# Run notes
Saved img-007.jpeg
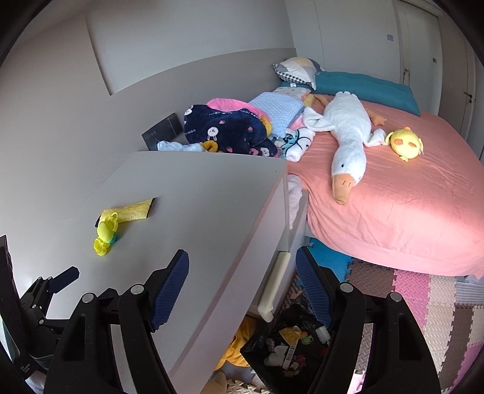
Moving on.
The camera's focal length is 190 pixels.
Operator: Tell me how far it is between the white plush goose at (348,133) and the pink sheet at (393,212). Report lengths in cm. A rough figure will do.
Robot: That's roughly 39 centimetres.
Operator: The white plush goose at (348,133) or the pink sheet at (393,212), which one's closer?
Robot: Should be the pink sheet.
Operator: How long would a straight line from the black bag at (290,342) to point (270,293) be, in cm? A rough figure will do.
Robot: approx 42 centimetres
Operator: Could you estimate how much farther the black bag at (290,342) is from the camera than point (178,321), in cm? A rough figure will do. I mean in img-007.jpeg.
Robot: I'd say 46 centimetres.
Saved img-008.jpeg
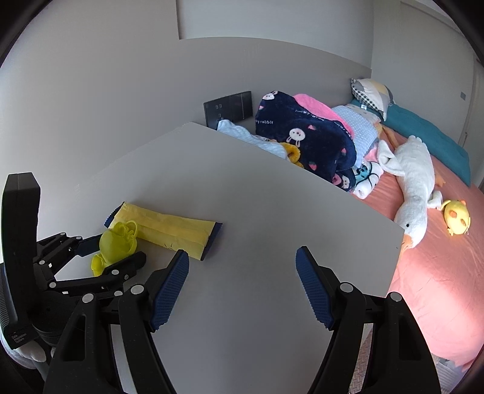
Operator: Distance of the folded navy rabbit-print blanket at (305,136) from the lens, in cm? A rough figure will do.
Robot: 41 centimetres or so.
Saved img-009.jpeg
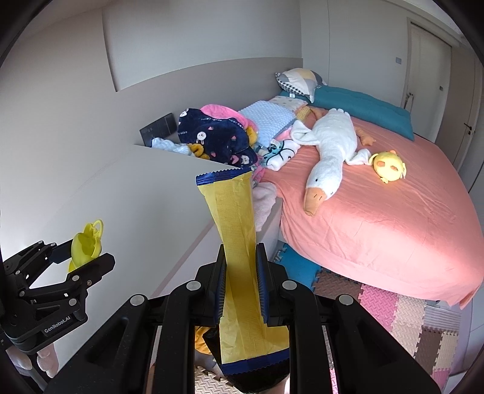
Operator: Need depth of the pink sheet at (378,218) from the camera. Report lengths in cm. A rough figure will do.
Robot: Its depth is about 62 centimetres.
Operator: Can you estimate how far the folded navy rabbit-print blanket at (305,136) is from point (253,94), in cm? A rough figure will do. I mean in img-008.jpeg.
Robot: Straight line: 25 centimetres.
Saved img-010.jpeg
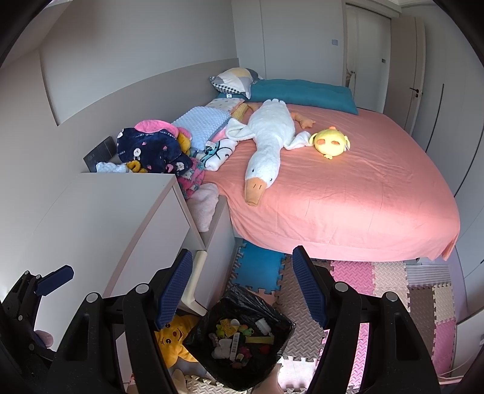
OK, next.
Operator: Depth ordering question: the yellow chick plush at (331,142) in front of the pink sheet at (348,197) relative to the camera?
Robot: No.
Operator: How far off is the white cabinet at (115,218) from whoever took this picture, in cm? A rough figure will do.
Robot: The camera is 32 centimetres from the white cabinet at (115,218).
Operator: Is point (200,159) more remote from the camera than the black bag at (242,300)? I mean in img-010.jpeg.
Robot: Yes.
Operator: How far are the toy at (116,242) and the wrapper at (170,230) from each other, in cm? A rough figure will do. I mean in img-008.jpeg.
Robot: roughly 6 centimetres
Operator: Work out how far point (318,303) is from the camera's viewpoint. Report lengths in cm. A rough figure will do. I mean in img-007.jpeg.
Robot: 8 centimetres from the camera.
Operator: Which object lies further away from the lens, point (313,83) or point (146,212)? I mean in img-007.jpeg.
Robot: That would be point (313,83).
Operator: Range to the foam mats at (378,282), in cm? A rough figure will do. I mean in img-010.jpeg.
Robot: Approximately 81 centimetres.
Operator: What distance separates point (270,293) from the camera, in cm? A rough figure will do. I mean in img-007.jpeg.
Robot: 46 centimetres from the camera.
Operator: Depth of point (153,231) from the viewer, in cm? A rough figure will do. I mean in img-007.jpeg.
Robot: The camera is 26 centimetres from point (153,231).
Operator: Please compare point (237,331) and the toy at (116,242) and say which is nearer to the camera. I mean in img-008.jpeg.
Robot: Closer: point (237,331)
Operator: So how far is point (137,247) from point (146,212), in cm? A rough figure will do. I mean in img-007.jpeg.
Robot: Around 7 centimetres.
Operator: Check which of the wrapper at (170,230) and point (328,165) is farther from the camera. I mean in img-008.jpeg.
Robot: I'd go with point (328,165).
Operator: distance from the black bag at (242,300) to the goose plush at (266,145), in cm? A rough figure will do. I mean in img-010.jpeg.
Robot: Best guess: 69 centimetres.
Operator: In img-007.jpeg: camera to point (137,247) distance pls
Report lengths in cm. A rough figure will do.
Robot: Around 25 centimetres.
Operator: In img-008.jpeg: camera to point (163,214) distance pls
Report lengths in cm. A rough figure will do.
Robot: Depth: 21 centimetres.
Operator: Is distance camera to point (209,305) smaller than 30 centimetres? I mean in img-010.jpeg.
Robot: No.
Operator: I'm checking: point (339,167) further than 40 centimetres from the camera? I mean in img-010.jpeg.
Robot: Yes.
